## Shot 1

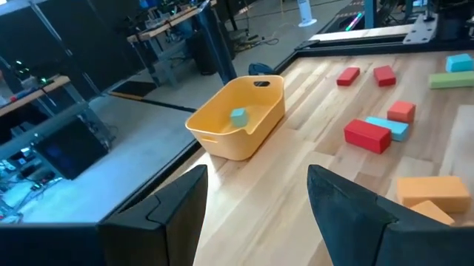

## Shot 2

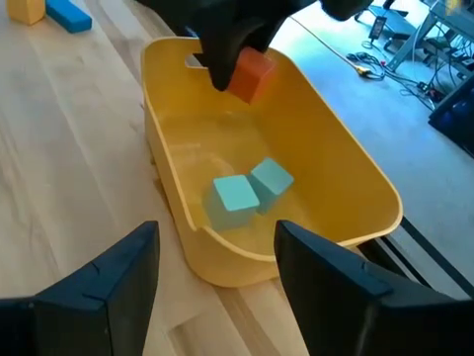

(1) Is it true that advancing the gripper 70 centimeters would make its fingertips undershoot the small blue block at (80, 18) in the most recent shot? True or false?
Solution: false
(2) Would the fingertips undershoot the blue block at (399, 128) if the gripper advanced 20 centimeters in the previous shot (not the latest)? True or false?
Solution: true
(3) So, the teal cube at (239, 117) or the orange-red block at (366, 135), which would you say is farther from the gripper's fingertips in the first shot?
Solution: teal cube
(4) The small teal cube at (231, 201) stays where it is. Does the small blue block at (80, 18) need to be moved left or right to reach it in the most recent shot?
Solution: right
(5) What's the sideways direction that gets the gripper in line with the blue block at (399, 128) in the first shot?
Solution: right
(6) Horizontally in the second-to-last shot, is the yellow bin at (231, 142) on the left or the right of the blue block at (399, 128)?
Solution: left
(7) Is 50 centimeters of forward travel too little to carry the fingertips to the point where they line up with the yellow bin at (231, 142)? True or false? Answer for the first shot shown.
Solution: false
